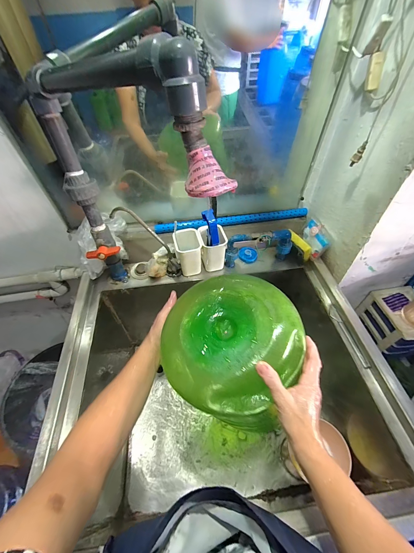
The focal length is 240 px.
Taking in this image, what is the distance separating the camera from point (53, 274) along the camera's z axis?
86.4 centimetres

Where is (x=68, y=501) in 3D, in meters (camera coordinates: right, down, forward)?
(-0.146, 0.238, 0.253)

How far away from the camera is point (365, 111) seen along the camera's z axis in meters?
0.520

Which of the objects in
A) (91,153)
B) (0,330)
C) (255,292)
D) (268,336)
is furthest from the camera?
(0,330)

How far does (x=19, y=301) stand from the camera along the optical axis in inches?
38.08

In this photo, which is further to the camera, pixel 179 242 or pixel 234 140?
pixel 234 140

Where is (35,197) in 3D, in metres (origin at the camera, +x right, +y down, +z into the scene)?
(-0.487, -0.224, 0.677)

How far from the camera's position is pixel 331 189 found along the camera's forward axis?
668mm

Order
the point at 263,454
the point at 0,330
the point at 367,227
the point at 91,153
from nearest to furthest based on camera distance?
the point at 367,227 < the point at 91,153 < the point at 263,454 < the point at 0,330

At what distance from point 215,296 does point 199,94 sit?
0.996 feet

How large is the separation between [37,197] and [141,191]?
11.71 inches

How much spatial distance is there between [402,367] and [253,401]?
651 millimetres

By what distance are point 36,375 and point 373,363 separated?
1.143m

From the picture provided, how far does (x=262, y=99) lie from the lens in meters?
2.236

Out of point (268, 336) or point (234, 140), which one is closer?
point (268, 336)

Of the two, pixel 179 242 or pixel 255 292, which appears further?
pixel 179 242

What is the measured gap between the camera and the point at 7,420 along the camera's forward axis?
0.875 metres

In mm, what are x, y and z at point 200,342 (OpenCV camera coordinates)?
(-11, 112, 405)

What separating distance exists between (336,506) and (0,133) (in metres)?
0.884

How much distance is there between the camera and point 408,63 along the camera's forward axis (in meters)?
0.418

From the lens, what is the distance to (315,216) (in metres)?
0.749

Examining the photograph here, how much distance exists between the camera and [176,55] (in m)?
0.238

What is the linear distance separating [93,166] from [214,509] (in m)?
0.730
